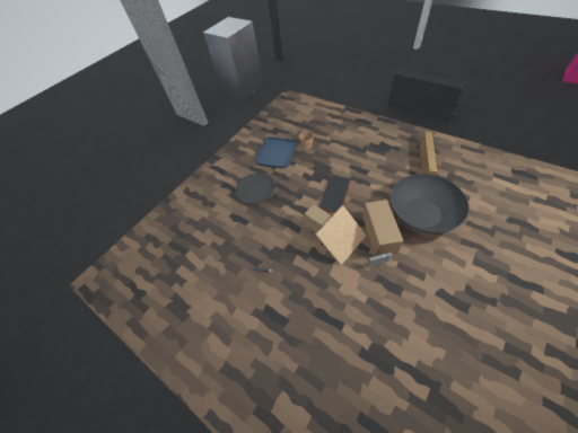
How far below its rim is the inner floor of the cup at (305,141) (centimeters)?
4

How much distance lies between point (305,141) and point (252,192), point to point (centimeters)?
27

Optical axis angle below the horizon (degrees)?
55

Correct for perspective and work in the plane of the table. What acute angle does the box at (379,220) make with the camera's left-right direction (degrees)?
84

